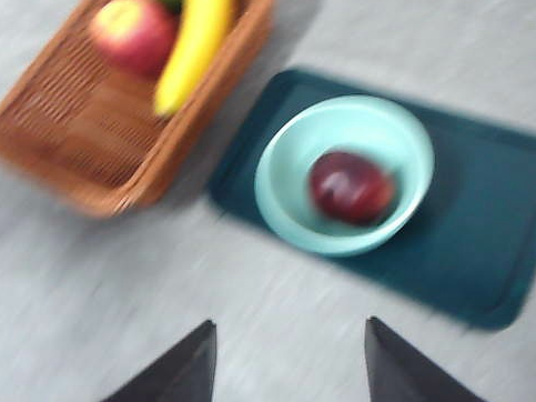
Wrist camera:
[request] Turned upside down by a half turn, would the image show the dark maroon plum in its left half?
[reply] Yes
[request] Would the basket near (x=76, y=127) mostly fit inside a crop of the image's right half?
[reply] No
